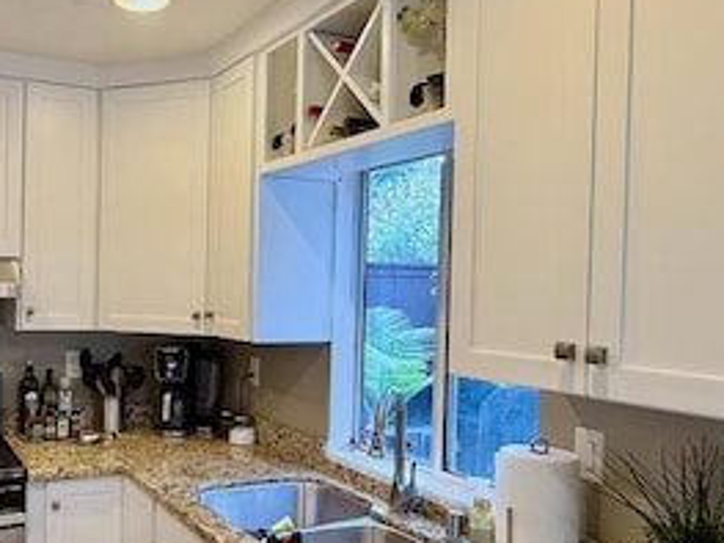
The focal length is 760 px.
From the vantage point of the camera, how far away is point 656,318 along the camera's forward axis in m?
1.37

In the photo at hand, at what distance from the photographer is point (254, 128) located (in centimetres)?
260

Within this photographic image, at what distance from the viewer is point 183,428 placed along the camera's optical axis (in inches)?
123

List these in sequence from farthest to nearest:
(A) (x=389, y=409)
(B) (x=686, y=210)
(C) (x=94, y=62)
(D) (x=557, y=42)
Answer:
(C) (x=94, y=62) > (A) (x=389, y=409) > (D) (x=557, y=42) > (B) (x=686, y=210)

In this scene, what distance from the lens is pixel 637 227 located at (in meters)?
1.42

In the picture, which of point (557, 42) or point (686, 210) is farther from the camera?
point (557, 42)

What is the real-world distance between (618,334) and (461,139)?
0.58m

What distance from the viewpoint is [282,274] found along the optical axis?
8.51 feet

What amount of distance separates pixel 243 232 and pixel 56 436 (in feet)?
3.78

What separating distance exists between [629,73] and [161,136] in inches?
75.0

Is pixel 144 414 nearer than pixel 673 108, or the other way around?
pixel 673 108

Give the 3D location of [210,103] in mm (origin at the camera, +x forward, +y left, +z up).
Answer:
(2883, 581, 612)

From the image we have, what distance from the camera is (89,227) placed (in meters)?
2.90

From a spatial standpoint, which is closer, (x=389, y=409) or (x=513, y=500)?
(x=513, y=500)

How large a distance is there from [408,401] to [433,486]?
33 centimetres

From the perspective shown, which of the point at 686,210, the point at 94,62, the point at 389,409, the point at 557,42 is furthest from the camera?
the point at 94,62

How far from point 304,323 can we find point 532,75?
4.15ft

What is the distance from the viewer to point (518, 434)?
2162 millimetres

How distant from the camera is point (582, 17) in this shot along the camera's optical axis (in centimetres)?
155

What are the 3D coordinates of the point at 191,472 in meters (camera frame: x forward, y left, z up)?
(2.46, 0.58, -0.68)

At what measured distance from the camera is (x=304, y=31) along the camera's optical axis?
2.37 m

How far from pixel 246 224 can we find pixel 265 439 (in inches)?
34.5

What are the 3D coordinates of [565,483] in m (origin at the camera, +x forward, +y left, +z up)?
(1.66, -0.40, -0.45)
